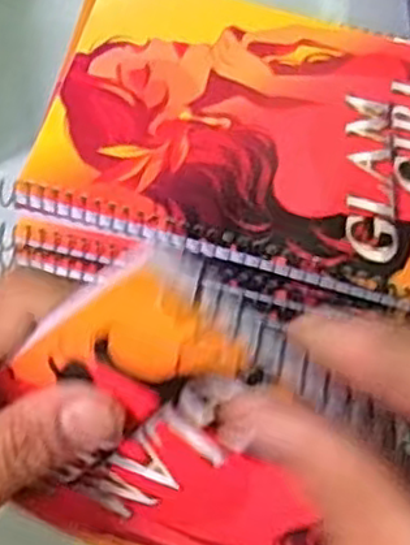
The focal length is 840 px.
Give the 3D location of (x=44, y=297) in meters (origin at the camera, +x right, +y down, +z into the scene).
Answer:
(-0.043, 0.007, 0.224)

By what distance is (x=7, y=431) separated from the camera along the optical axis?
0.222 metres

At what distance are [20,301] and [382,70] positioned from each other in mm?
263

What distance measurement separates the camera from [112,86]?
394 mm

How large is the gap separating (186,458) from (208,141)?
18.6 cm

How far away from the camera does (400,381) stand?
0.175 m

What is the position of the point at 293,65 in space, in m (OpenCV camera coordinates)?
(0.043, -0.102, 0.414)

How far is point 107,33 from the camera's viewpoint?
40.8cm

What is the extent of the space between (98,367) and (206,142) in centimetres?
18.7

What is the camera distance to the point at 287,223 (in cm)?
37.1

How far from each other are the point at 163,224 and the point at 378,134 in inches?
4.56

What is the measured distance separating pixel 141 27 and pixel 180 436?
0.247m

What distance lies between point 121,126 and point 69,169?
0.035 meters

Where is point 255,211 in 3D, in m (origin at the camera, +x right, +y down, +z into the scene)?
(0.021, -0.027, 0.371)

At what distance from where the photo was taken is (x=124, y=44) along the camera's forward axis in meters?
0.406

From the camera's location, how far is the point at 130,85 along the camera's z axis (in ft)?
1.299

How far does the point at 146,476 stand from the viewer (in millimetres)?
249

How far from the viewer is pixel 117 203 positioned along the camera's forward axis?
1.184 ft
